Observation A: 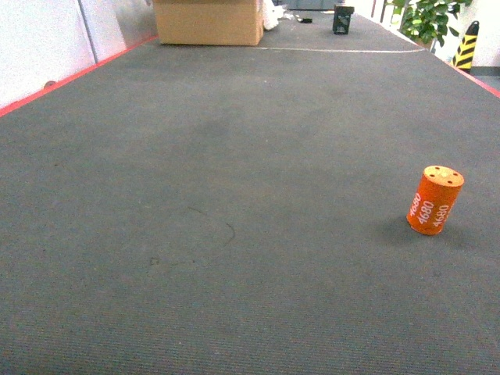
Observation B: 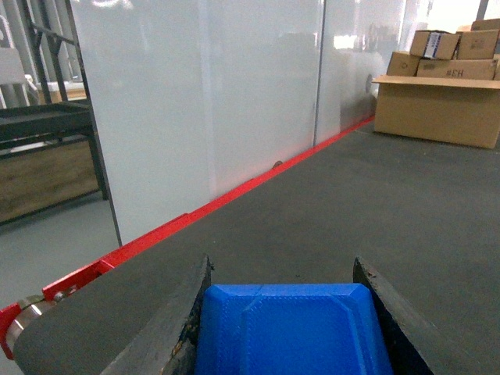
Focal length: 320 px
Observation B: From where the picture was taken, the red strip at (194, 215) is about 29.4 inches away.
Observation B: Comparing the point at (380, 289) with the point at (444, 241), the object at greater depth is the point at (444, 241).
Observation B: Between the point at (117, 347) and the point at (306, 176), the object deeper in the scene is the point at (306, 176).
